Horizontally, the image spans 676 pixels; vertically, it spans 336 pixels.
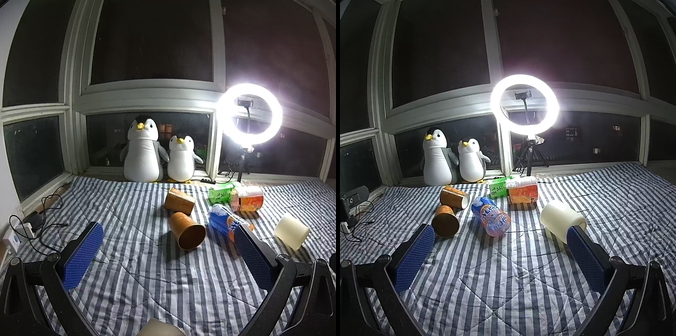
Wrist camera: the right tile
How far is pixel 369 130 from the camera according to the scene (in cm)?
64.7

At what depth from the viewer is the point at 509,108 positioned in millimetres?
706

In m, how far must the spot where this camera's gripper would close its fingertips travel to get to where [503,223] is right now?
0.267

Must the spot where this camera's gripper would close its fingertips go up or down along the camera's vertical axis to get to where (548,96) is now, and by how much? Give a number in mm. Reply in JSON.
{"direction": "up", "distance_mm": 304}

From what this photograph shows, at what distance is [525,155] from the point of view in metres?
0.747

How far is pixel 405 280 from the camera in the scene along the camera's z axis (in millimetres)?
58

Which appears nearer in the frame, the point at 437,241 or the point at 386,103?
the point at 437,241

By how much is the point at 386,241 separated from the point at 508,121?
0.634 metres

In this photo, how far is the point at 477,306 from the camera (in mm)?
189

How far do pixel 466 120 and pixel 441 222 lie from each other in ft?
1.846

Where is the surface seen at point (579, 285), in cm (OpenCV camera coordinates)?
(13.5, 20.9, 20.9)

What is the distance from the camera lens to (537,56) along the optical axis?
659 mm

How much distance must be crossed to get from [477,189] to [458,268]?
39.7 cm

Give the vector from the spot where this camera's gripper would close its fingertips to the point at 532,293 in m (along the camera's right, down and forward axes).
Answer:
(0.051, 0.171, 0.085)

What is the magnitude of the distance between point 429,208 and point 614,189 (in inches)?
28.03

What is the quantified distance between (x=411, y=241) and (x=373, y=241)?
468 mm

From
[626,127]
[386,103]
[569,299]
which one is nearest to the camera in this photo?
[569,299]

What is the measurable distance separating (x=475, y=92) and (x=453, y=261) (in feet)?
2.261

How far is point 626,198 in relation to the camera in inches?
17.86

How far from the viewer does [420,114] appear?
2.336 ft

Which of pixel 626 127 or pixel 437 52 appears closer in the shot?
pixel 437 52

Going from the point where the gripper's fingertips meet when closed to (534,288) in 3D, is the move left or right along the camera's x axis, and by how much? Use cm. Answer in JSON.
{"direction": "right", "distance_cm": 5.7}

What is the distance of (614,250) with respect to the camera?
26.7cm

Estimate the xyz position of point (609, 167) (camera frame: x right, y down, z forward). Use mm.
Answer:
(498, -10, 673)

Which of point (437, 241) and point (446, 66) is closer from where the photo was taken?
point (437, 241)

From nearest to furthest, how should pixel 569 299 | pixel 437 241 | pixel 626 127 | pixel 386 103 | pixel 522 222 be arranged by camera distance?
pixel 569 299
pixel 437 241
pixel 522 222
pixel 386 103
pixel 626 127

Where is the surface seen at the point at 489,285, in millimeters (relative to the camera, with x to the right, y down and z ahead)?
(-31, 216, 235)
